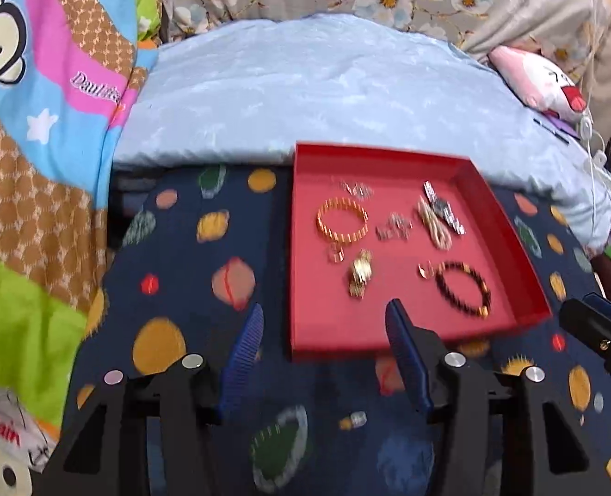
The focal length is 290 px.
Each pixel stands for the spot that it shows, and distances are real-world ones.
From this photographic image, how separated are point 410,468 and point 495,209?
290 millimetres

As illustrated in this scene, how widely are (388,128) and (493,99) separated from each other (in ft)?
1.669

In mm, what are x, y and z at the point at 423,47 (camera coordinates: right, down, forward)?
(392, -677, 726)

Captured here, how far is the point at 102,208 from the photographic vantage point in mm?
299

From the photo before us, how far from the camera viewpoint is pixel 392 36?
2.468 ft

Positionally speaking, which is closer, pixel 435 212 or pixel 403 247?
pixel 403 247

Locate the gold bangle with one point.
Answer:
(342,221)

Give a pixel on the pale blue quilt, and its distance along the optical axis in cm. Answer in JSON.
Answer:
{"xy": [322, 87], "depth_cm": 45.7}

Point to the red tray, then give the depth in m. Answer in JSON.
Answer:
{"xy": [503, 258], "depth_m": 0.266}

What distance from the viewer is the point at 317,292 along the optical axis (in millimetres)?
256

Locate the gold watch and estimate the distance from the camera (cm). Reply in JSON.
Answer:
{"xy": [360, 272], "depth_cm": 25.6}

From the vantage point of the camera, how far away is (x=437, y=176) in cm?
35.3

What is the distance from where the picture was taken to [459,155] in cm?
36.4

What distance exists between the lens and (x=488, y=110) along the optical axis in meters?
0.516

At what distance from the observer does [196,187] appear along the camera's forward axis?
1.112 ft

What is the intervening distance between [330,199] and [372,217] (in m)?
0.054

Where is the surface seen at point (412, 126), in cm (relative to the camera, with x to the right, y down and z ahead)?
(16.8, -19.2, 39.9)

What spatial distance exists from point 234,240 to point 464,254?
0.256 meters

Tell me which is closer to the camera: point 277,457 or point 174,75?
point 277,457

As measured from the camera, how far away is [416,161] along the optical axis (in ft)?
1.102

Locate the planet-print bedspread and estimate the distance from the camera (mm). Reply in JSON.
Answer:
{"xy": [174, 264], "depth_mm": 268}

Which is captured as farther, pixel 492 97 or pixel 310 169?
pixel 492 97
